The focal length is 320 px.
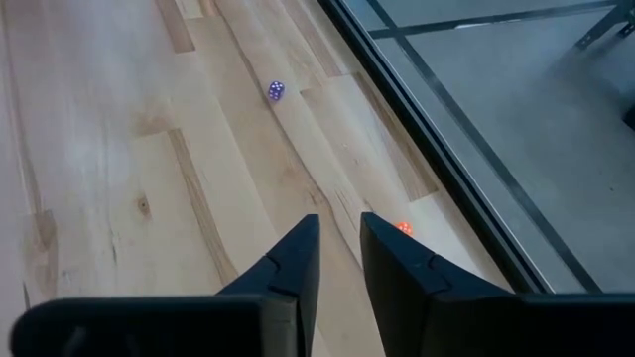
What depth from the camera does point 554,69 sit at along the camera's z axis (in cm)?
216.5

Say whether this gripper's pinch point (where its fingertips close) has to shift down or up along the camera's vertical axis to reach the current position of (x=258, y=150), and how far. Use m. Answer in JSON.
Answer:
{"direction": "up", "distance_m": 0.045}

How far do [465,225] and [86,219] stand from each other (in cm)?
33.6

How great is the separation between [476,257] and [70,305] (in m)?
0.334

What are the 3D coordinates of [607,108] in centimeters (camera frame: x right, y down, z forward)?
(190.6, -44.9, 207.9)

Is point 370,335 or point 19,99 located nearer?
point 370,335

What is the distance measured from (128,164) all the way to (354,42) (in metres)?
0.293

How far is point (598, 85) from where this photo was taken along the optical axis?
2.186 meters

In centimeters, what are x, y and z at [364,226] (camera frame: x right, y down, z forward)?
(1.5, 1.5, 9.9)

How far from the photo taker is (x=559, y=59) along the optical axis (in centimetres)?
224.4

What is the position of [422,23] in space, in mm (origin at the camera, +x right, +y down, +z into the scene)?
(700, -1011, 2099)

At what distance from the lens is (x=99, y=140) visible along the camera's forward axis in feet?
0.920

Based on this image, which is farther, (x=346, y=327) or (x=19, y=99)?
(x=19, y=99)

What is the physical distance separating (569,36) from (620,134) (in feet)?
3.062

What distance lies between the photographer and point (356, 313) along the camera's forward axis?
0.258 meters

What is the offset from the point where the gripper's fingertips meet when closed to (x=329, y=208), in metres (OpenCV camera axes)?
(0.003, 0.010, 0.189)

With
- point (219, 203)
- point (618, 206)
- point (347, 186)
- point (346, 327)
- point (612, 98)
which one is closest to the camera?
point (346, 327)

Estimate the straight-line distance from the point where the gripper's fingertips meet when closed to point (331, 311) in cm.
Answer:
17.0

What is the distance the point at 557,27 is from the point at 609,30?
0.503m

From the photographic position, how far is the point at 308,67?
14.93 inches

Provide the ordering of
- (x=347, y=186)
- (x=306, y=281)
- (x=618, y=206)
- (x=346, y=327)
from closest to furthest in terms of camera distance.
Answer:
(x=306, y=281) → (x=346, y=327) → (x=347, y=186) → (x=618, y=206)

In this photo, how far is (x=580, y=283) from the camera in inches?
55.03

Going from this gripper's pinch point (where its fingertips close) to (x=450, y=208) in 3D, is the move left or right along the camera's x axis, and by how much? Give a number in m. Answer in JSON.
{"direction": "right", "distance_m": 0.128}

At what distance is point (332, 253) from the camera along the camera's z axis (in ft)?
0.914

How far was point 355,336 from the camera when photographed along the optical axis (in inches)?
9.85

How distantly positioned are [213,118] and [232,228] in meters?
0.116

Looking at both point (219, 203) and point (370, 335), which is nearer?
point (370, 335)
